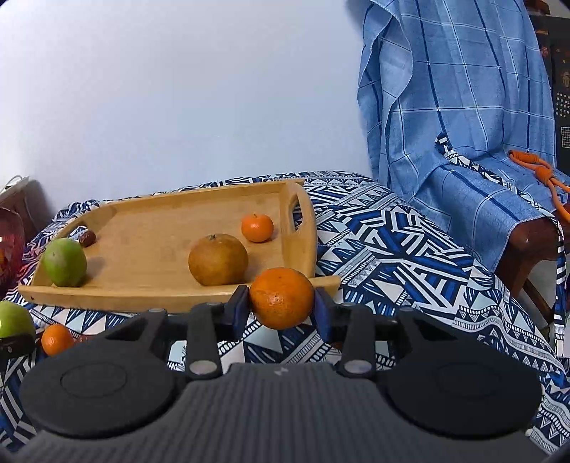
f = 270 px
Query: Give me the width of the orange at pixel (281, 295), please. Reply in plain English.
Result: For the orange at pixel (281, 295), the width is 3.1 cm.
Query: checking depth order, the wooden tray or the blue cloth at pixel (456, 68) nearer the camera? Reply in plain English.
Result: Looking at the wooden tray and the blue cloth at pixel (456, 68), the camera sits closer to the wooden tray.
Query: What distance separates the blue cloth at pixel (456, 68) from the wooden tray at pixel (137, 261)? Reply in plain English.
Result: Measured point to point, the blue cloth at pixel (456, 68) and the wooden tray at pixel (137, 261) are 71.4 cm apart.
